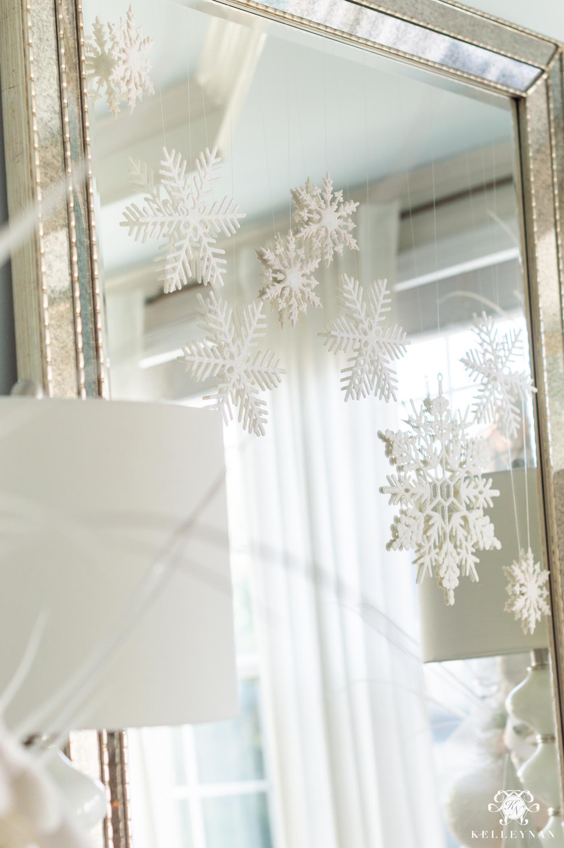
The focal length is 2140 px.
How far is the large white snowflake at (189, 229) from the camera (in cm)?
178.1
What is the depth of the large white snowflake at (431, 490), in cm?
191.4
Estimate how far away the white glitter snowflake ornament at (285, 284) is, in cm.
183.6
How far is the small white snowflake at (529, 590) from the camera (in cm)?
198.4
